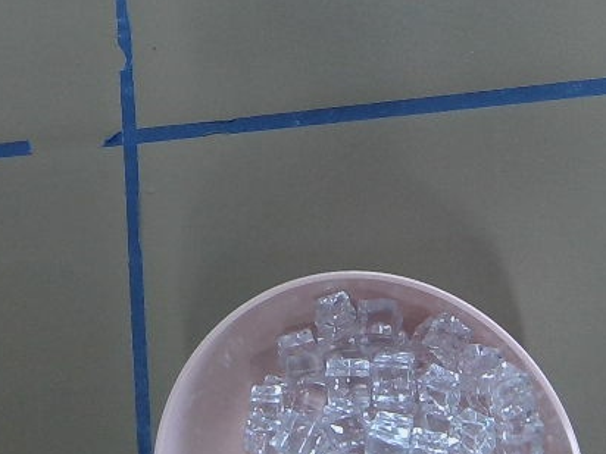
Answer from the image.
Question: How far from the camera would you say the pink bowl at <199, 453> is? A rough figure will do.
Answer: Relative to the camera, the pink bowl at <199, 453> sits at a depth of 0.36 metres.

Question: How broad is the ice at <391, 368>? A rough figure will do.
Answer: A gripper closing on the ice at <391, 368> needs an opening of about 0.02 metres.

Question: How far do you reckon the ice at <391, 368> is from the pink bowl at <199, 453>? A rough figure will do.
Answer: A straight line from the ice at <391, 368> to the pink bowl at <199, 453> would be 0.11 metres long.

